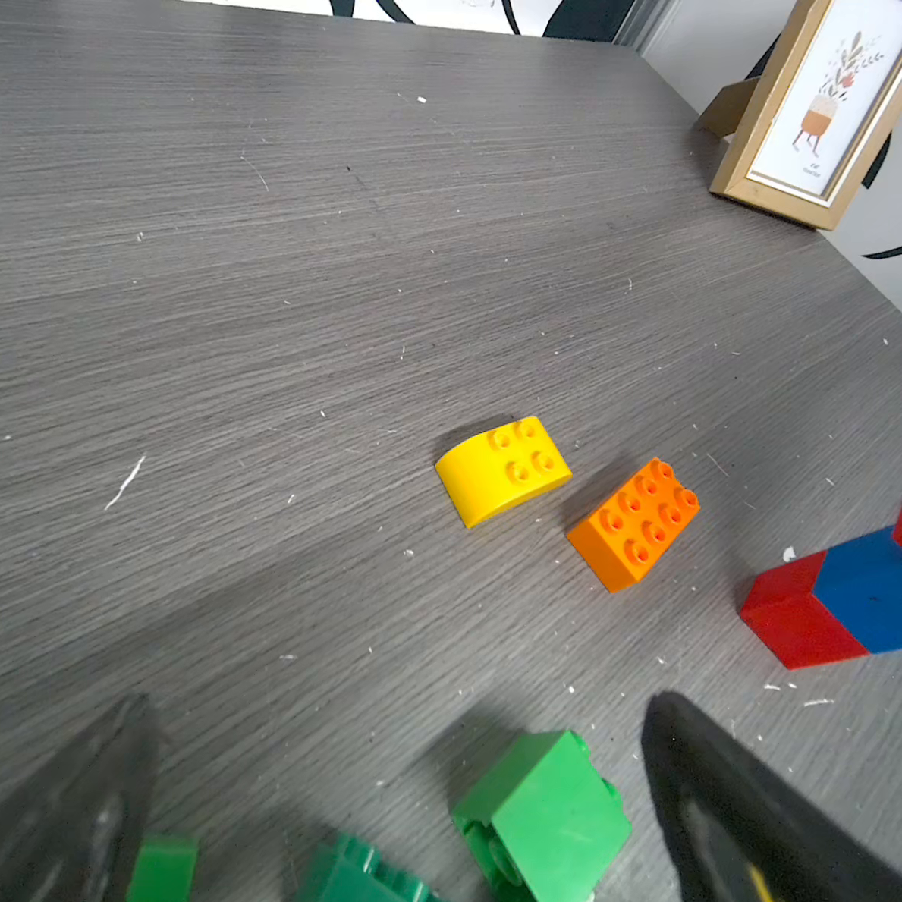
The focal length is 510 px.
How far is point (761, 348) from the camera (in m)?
0.39
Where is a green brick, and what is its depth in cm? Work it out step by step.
Location: (542, 823)
Endpoints: (481, 869), (610, 784)
Span in the image = √((610 - 481)² + (869 - 784)²) = 154 px
Physical span ≈ 5.0 cm
Distance = focal length · physical span / span in the image = 510 · 5.0 / 154 = 16.6 cm
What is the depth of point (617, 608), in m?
0.23
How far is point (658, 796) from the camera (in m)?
0.09
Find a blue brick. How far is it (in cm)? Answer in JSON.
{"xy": [876, 592], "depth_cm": 20.3}
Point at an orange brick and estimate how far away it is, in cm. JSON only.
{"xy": [629, 532], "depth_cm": 23.0}
